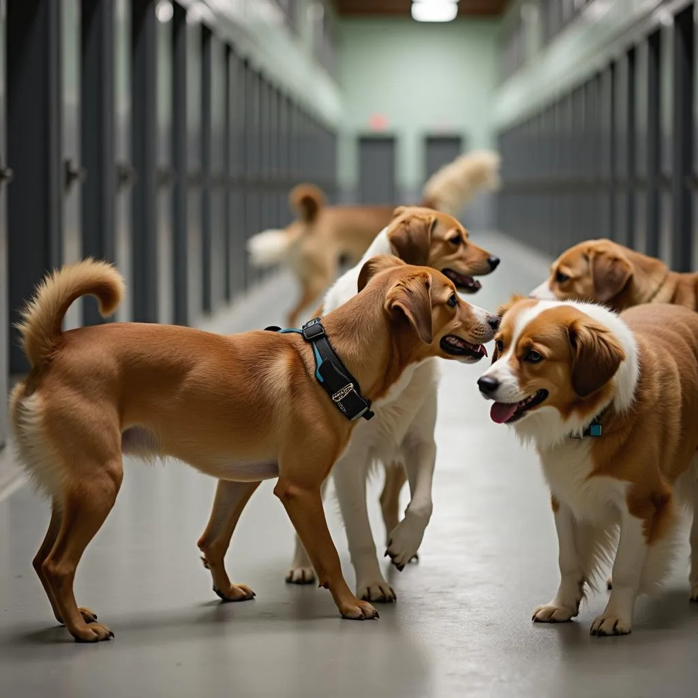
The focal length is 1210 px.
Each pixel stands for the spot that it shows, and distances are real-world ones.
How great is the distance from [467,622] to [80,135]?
5.34 m

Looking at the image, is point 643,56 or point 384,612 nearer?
point 384,612

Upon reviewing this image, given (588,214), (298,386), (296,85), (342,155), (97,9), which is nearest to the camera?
(298,386)

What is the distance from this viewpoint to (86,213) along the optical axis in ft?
25.5

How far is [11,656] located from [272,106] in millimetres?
14177

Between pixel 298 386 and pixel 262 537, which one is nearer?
pixel 298 386

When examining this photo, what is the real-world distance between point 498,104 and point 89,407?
26.7 metres

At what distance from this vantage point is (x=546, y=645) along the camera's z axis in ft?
9.86

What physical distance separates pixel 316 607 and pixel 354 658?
498 mm

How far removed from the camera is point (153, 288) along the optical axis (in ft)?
29.8

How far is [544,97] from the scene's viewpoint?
2027cm

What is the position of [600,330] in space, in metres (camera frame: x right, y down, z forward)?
(0.63, -0.05, 3.02)

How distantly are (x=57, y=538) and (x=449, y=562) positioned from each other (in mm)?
1380

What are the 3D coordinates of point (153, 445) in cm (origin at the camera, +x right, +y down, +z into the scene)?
(-50, 25, 309)

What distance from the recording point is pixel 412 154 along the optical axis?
30.0m

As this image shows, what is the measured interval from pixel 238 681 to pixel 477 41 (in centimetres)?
2930

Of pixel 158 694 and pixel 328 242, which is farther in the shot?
pixel 328 242

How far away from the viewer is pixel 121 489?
16.4 feet

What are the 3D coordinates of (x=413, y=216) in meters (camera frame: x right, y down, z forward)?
(0.21, -0.44, 3.98)

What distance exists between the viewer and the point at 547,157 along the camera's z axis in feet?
64.8

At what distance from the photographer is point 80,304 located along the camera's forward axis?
7.79 metres

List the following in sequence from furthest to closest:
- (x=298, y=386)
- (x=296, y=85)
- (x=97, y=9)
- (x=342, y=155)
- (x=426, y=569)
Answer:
(x=342, y=155)
(x=296, y=85)
(x=97, y=9)
(x=426, y=569)
(x=298, y=386)

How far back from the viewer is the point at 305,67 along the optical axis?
2138 centimetres
